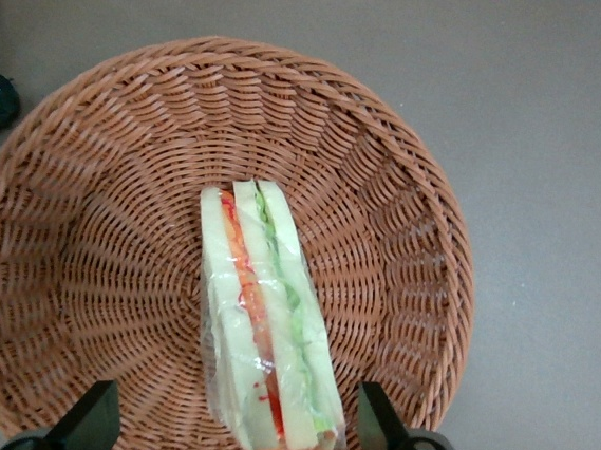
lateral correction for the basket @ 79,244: left
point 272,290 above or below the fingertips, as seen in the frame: above
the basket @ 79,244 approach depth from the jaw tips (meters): 0.12
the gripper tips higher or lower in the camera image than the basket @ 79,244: lower
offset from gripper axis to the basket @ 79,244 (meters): left 0.11 / up 0.04
